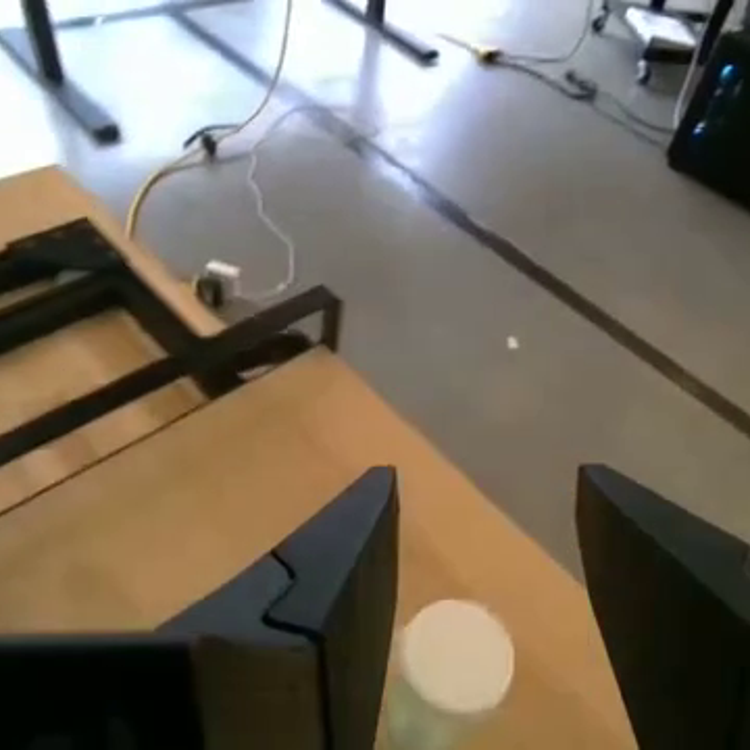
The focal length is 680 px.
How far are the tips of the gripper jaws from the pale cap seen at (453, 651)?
6.6 cm

